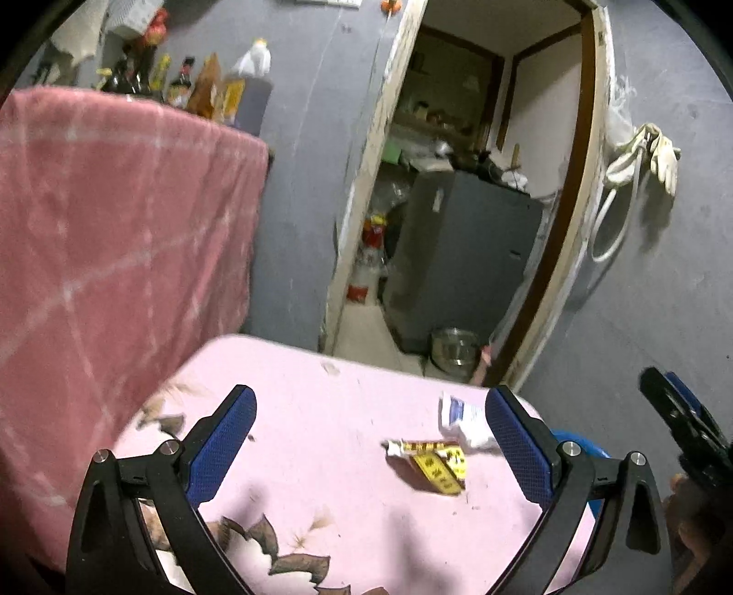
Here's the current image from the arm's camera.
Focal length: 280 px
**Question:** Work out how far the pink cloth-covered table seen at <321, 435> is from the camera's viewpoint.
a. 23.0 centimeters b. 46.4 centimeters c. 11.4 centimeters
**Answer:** a

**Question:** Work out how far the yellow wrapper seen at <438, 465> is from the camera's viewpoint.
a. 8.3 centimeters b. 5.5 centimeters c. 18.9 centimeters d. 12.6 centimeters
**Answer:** c

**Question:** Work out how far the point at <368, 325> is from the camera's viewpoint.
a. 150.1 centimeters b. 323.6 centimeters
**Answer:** a

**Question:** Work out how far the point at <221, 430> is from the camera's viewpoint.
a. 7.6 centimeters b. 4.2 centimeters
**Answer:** a

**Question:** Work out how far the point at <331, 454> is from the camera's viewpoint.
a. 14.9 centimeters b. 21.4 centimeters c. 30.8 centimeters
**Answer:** b

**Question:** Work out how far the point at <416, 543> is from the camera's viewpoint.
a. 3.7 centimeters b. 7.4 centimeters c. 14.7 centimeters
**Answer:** c

